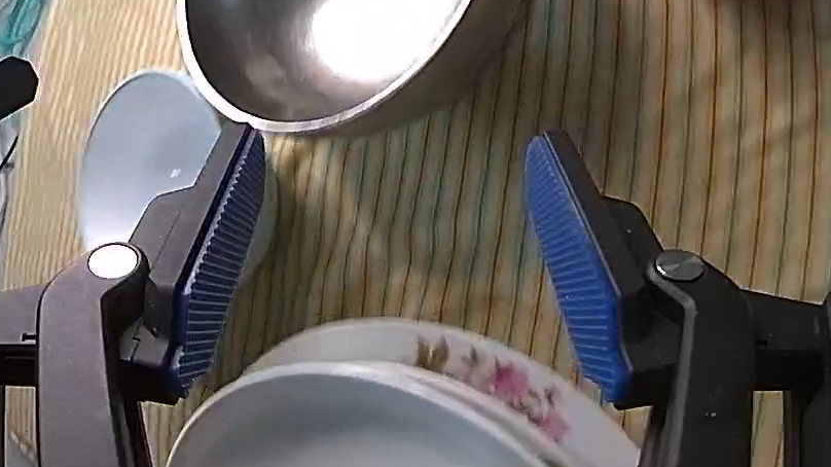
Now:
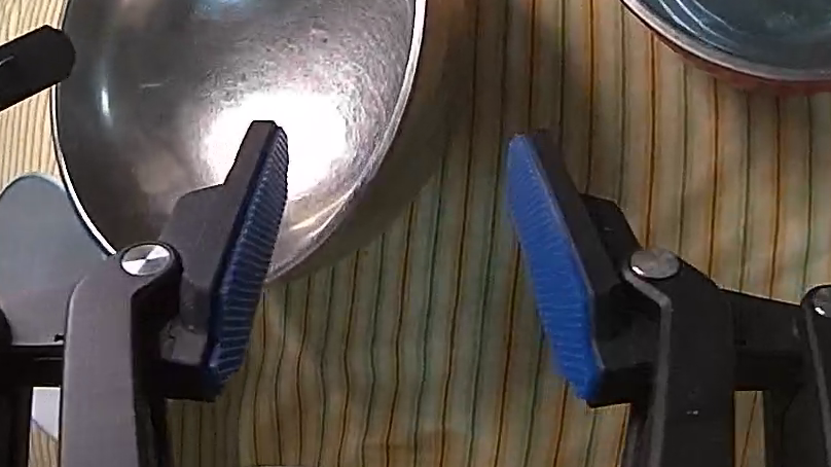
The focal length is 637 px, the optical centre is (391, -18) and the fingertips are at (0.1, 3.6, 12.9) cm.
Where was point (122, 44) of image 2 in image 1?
out of view
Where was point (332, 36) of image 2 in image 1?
out of view
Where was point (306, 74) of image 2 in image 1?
out of view
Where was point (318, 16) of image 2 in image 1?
out of view
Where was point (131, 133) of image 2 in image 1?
[249, 28]
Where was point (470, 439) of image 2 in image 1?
[515, 297]
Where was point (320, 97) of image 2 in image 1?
[398, 5]
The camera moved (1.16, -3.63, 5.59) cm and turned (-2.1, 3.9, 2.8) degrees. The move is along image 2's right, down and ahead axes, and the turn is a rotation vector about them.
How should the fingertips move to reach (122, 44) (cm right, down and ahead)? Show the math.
Match in image 1: out of view, so can't triangulate
Depth by eye: about 20.9 cm
Right of the camera: about -9.4 cm
Down from the camera: about 2.2 cm
Offset = (right, down, depth) - fingertips = (-9.4, 2.2, 20.9) - (0.1, 3.6, 12.9) = (-9.5, -1.4, 8.0) cm
Between the fingers? no
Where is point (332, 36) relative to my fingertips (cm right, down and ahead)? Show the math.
Match in image 1: out of view, so can't triangulate
Depth by eye: about 19.5 cm
Right of the camera = (x - centre x) * depth / focal length = (332 - 391) * 19.5 / 637 = -1.8 cm
Down from the camera = (y - centre y) * depth / focal length = (36 - (-18)) * 19.5 / 637 = 1.7 cm
Offset = (right, down, depth) - fingertips = (-1.8, 1.7, 19.5) - (0.1, 3.6, 12.9) = (-1.9, -1.9, 6.6) cm
Between the fingers? no
